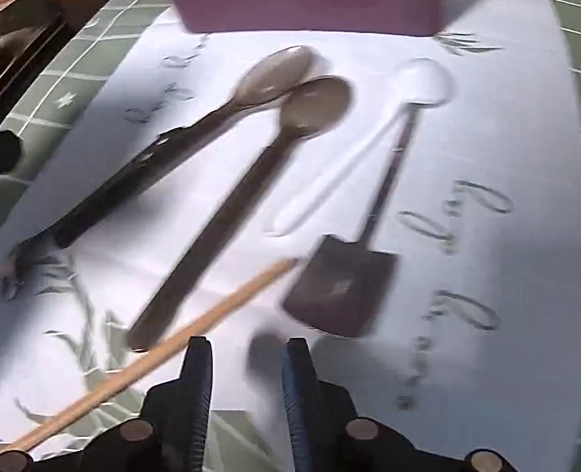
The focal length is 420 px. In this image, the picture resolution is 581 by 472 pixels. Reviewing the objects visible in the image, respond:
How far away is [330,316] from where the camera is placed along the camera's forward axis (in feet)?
0.479

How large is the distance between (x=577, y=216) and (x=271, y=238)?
0.132 metres

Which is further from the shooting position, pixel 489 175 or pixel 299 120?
pixel 299 120

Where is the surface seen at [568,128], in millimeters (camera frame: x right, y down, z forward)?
(139, -53, 167)

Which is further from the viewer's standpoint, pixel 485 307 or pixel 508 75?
pixel 508 75

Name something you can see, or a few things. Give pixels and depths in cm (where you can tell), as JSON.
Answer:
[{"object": "wooden chopstick", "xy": [129, 374], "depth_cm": 14.8}, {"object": "clear plastic spoon", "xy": [423, 85]}, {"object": "small dark spatula", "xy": [342, 285], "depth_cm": 15.1}]

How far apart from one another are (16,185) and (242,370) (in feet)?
0.646

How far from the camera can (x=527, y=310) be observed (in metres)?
0.132

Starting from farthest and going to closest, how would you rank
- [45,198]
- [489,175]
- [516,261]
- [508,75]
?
[45,198], [508,75], [489,175], [516,261]

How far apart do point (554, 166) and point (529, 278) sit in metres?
0.059

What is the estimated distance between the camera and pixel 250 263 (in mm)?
164

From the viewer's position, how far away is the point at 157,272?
0.170 metres

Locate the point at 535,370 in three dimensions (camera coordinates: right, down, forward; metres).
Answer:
(0.085, 0.045, 0.120)

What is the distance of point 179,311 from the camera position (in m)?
0.159

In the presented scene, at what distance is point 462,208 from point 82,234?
6.95 inches

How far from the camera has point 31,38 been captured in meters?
0.331

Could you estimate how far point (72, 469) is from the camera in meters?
0.066

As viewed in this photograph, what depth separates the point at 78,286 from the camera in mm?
175
